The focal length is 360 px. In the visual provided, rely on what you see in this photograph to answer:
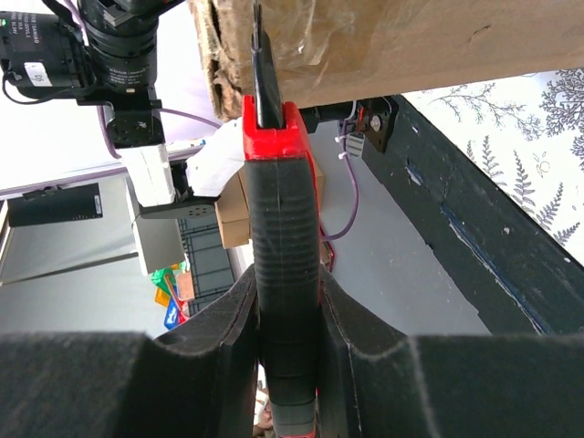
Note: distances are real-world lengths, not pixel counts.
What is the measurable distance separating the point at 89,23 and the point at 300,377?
0.310 meters

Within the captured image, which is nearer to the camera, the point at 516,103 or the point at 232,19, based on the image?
the point at 232,19

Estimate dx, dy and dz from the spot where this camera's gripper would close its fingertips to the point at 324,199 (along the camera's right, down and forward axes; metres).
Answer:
(0.067, -0.068, 0.590)

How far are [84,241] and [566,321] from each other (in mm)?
3281

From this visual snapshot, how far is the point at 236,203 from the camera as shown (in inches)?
26.24

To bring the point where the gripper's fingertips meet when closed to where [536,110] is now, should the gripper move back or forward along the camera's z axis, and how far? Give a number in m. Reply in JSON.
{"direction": "forward", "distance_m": 0.094}

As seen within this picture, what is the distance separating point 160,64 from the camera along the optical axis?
666 mm

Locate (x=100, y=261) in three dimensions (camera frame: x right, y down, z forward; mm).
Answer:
(-1520, 305, 2826)

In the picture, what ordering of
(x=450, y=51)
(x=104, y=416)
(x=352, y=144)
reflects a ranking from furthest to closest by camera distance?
(x=352, y=144)
(x=450, y=51)
(x=104, y=416)

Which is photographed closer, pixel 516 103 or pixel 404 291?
pixel 516 103

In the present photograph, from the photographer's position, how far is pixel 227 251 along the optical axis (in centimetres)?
264.5

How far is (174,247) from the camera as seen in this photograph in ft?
3.615

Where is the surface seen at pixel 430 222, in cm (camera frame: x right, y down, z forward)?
(15.2, -0.1, 39.4)

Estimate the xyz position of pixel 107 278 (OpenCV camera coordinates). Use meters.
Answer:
(-1.437, 0.432, 2.764)

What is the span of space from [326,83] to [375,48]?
19mm

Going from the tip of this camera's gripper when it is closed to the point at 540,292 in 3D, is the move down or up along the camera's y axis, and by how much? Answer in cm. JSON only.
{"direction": "down", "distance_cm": 3.4}

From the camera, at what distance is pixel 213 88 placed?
12.1 cm

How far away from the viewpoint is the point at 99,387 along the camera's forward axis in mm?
31

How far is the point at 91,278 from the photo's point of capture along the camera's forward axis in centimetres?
276.3

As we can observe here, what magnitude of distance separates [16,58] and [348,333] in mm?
344

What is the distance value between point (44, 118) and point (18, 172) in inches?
5.61

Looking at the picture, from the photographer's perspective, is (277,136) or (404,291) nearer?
(277,136)

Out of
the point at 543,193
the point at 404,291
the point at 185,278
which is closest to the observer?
the point at 543,193

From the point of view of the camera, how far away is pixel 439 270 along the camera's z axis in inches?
15.64

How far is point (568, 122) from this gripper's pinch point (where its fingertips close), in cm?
20.8

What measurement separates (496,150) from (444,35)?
19.7cm

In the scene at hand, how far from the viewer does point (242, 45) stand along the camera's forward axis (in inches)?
3.88
